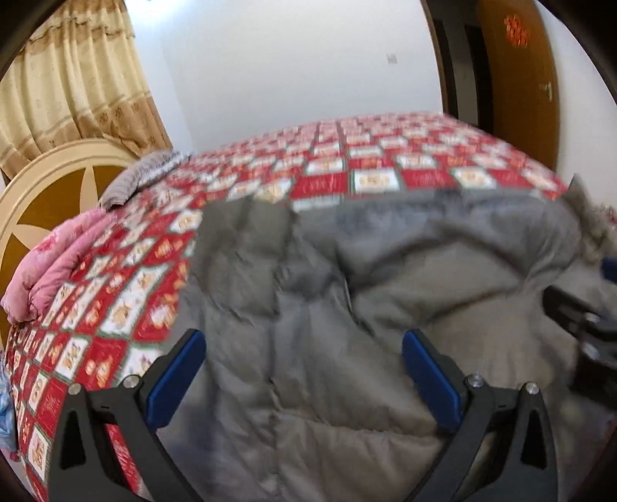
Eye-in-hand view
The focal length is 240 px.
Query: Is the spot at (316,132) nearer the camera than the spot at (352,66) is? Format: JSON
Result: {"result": true}
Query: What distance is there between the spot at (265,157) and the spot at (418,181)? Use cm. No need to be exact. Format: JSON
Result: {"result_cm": 48}
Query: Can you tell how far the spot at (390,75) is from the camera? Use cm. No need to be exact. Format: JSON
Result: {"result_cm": 141}
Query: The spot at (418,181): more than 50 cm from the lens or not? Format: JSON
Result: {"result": false}
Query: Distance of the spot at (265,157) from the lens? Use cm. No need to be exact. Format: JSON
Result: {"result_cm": 67}
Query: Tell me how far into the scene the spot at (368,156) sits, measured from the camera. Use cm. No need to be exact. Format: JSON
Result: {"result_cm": 47}
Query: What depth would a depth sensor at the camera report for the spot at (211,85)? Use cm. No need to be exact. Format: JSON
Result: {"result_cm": 157}
